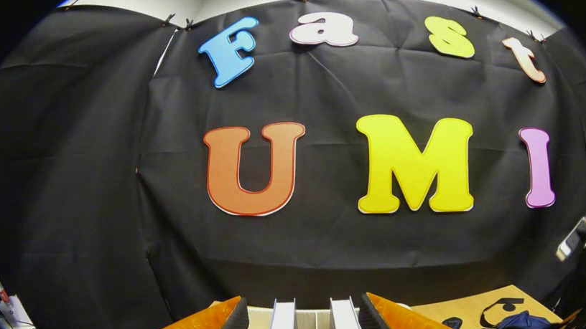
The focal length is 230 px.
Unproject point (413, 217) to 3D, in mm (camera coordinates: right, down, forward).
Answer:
(302, 142, 498)

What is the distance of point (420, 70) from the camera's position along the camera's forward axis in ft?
1.749

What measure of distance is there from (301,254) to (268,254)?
0.295 ft

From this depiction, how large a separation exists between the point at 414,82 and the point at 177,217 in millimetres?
827

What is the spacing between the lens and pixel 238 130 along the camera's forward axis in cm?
63.3

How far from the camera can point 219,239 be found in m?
0.599

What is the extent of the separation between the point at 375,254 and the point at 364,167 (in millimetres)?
257

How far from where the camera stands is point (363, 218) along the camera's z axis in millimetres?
526

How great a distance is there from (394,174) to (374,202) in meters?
0.094

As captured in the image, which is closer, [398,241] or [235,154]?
[398,241]

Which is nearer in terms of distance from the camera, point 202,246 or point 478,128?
point 478,128

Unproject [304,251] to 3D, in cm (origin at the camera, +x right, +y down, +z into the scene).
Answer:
(2.7, 25.6, 54.6)

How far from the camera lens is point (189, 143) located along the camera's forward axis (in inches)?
25.81

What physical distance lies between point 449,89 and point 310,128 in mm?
429

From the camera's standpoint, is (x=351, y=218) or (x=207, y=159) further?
(x=207, y=159)

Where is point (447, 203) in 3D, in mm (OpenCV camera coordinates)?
(394, 97, 479)

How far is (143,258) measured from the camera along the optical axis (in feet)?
1.939

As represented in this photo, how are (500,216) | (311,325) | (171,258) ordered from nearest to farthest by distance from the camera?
(311,325)
(500,216)
(171,258)

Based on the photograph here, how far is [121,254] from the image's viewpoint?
523 millimetres

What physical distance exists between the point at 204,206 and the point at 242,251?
184mm

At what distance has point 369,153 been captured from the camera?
0.537 metres

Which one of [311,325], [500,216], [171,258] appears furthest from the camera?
[171,258]

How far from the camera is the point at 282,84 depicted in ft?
2.076
